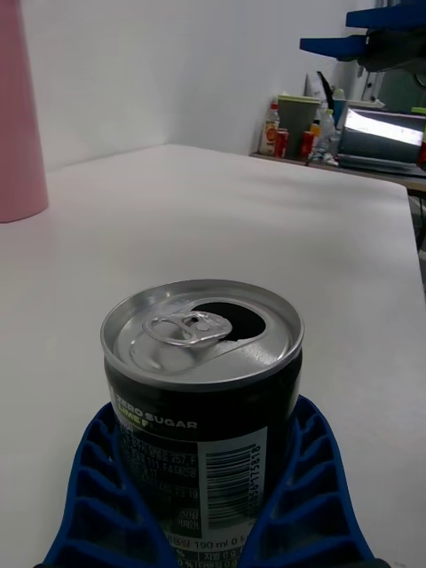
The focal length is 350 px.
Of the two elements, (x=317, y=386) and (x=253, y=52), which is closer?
(x=317, y=386)

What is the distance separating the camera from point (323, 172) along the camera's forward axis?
78.8cm

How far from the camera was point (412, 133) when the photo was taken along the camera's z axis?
1670mm

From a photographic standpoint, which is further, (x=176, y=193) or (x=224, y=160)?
(x=224, y=160)

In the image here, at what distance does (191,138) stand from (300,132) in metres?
0.786

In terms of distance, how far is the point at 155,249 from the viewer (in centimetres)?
37.9

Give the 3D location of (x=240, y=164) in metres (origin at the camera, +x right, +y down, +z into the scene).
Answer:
(0.064, -0.272, 0.781)

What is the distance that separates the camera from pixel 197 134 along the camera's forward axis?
1063 millimetres

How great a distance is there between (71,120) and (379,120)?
63.55 inches

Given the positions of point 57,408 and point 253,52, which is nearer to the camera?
point 57,408

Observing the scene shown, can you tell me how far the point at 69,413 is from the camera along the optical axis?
0.192 meters

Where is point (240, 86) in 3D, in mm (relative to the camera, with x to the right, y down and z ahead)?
(103, -706, 1226)

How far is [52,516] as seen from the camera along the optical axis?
0.485 feet

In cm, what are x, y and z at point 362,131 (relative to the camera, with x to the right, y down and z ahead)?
(75.5, -77.2, 173.3)

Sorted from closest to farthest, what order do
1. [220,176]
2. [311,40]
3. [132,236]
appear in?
[132,236], [311,40], [220,176]

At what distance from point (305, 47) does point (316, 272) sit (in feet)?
1.084

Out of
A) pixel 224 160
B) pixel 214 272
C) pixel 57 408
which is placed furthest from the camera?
pixel 224 160

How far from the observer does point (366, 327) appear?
11.37 inches

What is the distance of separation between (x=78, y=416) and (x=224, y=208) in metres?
0.388

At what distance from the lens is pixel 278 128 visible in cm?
151.7

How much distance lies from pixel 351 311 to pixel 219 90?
1.020 metres

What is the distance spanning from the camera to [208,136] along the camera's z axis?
112.6 centimetres

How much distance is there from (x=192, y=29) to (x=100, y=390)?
96.9 cm
